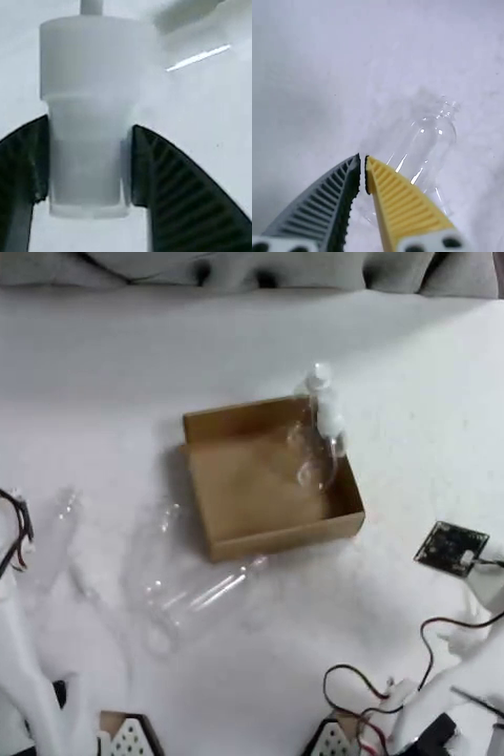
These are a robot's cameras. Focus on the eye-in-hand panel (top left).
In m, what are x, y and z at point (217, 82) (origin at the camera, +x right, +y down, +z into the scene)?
(0.036, -0.017, 0.206)

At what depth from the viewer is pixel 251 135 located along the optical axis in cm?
21.7

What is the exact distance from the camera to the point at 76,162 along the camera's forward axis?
13.4 cm

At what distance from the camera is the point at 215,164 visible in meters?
0.23

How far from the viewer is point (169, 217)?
106mm

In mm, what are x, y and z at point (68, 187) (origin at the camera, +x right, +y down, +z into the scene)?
(-15, 15, 134)

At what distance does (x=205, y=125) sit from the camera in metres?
0.22

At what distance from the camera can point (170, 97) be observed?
0.694 ft

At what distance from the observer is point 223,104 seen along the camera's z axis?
211 millimetres

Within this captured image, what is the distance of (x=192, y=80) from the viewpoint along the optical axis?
0.21m

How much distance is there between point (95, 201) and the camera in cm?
13.4

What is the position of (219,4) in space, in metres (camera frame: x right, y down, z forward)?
(0.035, -0.045, 0.191)
